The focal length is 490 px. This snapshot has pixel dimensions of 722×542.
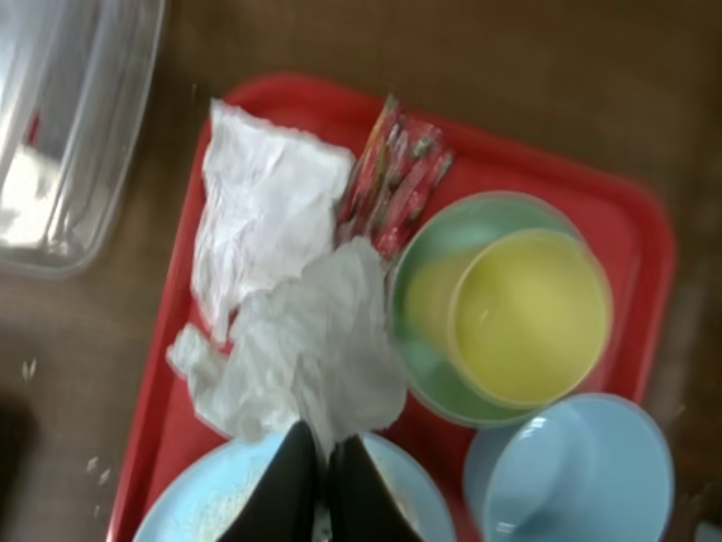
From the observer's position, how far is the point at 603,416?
0.30 m

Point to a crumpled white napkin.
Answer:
(298,354)

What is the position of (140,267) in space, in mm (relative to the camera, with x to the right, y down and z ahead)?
(-119, -2, 256)

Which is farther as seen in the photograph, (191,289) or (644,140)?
(644,140)

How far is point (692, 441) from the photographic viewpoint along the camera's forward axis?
357 mm

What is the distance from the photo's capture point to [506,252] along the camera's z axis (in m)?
0.22

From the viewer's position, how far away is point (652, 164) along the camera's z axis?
1.119ft

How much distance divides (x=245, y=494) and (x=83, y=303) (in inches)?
5.39

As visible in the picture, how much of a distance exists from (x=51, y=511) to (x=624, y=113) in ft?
1.38

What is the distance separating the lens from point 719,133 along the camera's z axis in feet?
1.17

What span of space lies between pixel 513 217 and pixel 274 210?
0.12 m

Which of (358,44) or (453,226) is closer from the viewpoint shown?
(453,226)

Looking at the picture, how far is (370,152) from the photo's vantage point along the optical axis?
0.26m

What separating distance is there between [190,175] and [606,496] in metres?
0.32

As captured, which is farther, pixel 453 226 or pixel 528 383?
pixel 453 226

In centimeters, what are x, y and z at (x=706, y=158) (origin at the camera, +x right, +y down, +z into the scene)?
(23.8, -7.8, 35.3)

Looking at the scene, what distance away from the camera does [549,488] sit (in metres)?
0.32

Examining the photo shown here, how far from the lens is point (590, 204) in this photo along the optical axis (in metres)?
0.33
